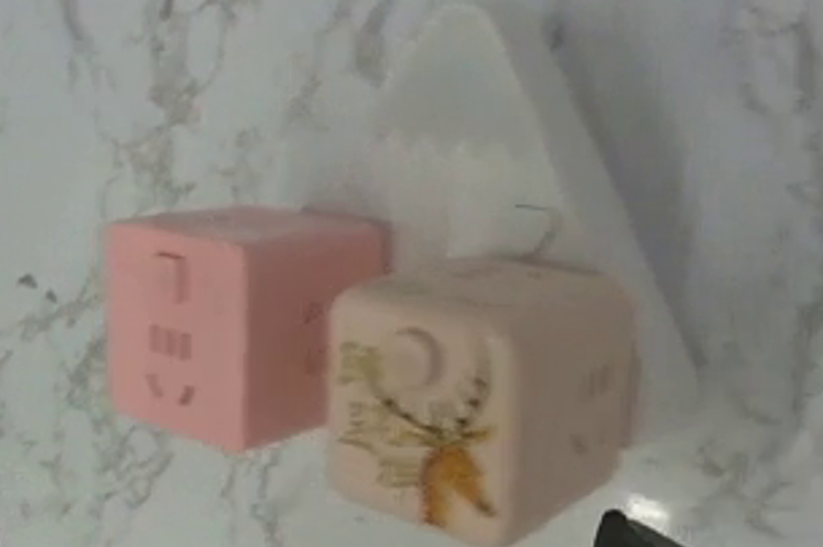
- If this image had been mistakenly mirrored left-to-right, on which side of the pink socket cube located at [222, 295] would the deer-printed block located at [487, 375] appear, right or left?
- left
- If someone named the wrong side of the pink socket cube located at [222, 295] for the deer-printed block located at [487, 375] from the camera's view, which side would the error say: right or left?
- left
